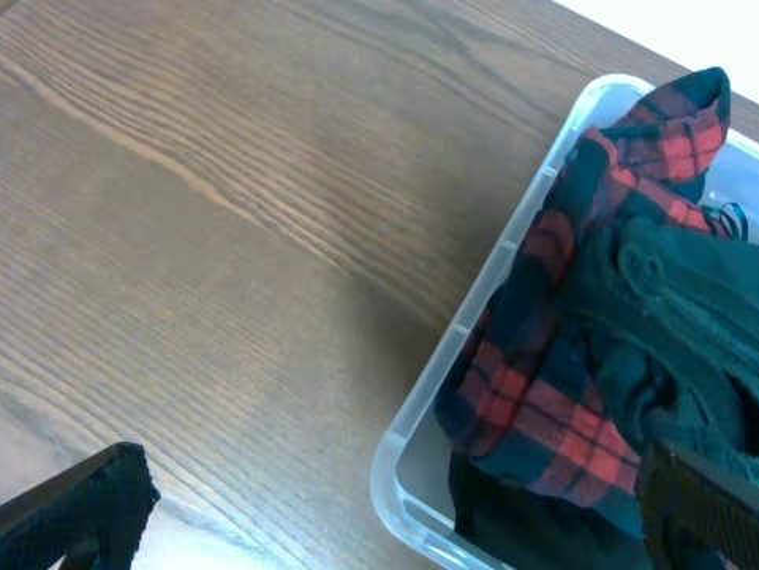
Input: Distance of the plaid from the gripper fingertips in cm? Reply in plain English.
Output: My estimate: 16.0 centimeters.
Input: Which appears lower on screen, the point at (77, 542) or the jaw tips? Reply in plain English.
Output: In the photo, the point at (77, 542) appears lower than the jaw tips.
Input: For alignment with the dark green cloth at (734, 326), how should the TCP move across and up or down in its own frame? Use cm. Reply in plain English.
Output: Move the gripper 14.8 centimeters to the right and 3.6 centimeters down.
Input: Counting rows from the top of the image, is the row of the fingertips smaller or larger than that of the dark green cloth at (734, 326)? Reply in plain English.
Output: The row number is larger for the fingertips.
